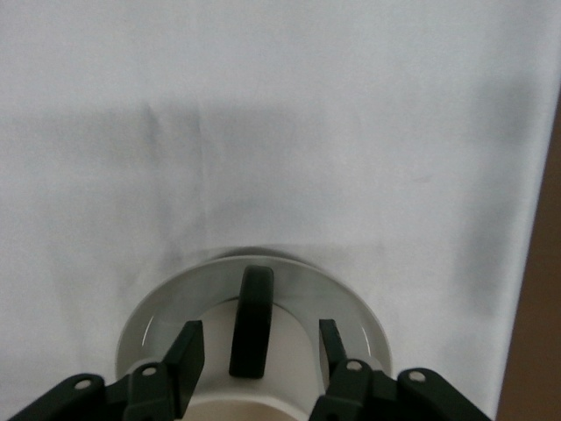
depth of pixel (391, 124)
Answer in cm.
19.6 centimetres.
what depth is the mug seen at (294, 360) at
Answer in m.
0.181 metres.
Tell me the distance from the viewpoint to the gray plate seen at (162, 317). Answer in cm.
22.5 centimetres.
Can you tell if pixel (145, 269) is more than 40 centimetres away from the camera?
No.
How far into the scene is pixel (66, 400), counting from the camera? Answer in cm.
9.8 centimetres.
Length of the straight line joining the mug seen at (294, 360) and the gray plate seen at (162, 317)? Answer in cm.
9.7 centimetres.
